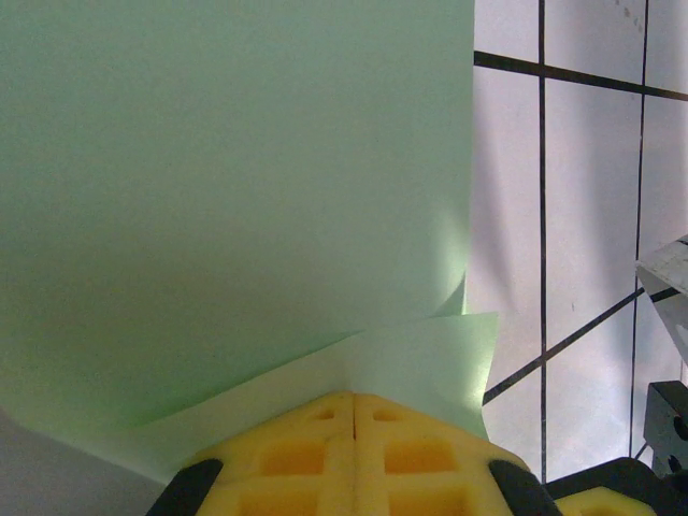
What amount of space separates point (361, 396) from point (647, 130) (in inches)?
8.25

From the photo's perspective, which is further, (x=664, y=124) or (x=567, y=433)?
(x=664, y=124)

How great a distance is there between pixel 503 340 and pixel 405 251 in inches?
2.23

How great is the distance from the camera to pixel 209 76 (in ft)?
0.229

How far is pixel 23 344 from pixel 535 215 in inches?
5.57

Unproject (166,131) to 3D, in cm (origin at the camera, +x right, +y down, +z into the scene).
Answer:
(-2.8, -2.0, 6.6)

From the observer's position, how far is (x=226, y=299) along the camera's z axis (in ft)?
0.248

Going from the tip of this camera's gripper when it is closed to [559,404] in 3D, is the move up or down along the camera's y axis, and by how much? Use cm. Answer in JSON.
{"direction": "down", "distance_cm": 2.4}

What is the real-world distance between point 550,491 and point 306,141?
11.7 centimetres

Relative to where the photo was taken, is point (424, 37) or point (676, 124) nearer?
point (424, 37)

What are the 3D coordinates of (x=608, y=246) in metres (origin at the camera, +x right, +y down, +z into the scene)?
(0.119, -0.006, 0.188)

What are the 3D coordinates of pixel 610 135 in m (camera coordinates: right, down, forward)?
(0.114, -0.053, 0.179)

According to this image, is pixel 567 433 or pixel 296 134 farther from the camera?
pixel 567 433

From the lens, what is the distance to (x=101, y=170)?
0.201 feet

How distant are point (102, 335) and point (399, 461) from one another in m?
0.052

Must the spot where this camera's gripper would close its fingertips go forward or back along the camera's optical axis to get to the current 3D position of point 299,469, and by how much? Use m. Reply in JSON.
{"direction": "back", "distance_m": 0.021}

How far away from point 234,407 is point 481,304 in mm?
80

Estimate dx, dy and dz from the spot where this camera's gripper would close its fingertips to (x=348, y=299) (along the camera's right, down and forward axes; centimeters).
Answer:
(0.0, -2.6, 0.0)

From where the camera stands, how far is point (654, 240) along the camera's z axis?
0.752 ft

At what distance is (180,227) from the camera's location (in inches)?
2.72

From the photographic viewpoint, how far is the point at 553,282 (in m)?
0.156

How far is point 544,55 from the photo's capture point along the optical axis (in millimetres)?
138

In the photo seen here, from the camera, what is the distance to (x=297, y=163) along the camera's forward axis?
82 millimetres

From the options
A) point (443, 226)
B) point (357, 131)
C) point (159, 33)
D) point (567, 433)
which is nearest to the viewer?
point (159, 33)

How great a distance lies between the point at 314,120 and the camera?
0.275 feet

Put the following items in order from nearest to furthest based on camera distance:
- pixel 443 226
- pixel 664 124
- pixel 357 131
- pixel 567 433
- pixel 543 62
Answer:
1. pixel 357 131
2. pixel 443 226
3. pixel 543 62
4. pixel 567 433
5. pixel 664 124

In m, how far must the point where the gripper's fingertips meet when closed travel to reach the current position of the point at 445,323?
0.037
